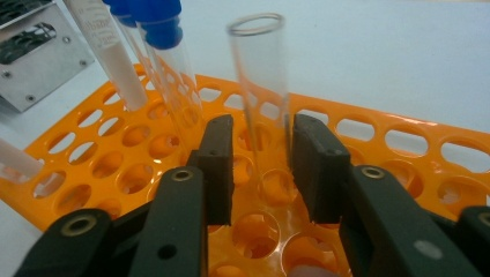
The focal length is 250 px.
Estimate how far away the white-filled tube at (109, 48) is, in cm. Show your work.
Physical size ≈ 1.6 cm
Opposite edges: (96, 57), (121, 42)
Size in pixels = sqrt((121 - 96)^2 + (57 - 42)^2) = 29 px
Depth = focal length * physical size / size in pixels = 250 * 1.6 / 29 = 13.8 cm
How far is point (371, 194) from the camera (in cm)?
6.2
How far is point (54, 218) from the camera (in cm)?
11.7
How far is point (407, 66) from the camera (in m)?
0.216
